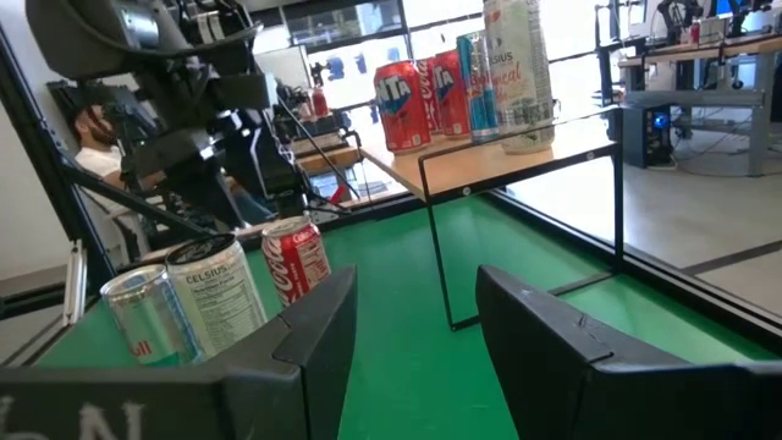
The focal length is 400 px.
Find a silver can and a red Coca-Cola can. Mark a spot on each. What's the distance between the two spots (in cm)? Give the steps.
Silver can: pixel (218, 295), depth ~ 33.8 cm
Red Coca-Cola can: pixel (397, 81), depth ~ 53.6 cm
Offset in the image plane ~ 29.7 cm
Depth offset = 53.6 - 33.8 = 19.8 cm
Total distance = sqrt(offset in the image plane**2 + depth offset**2) = sqrt(29.7**2 + 19.8**2) = 35.7 cm
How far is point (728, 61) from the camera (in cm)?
284.6
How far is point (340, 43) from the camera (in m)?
3.425
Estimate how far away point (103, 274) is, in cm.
75.9
